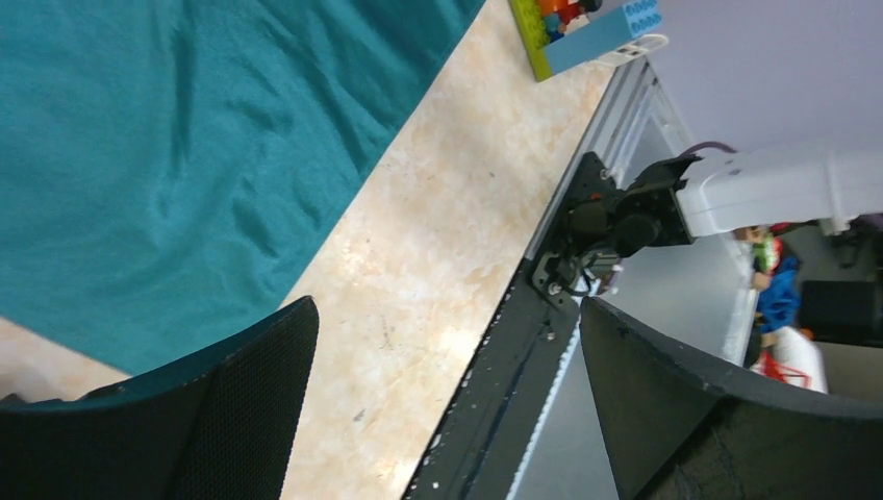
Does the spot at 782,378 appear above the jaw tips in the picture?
No.

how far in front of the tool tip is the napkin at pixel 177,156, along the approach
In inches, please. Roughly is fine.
Approx. 6 in.

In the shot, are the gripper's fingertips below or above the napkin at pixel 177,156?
Below.

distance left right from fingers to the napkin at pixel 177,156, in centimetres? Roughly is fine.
18 cm left.

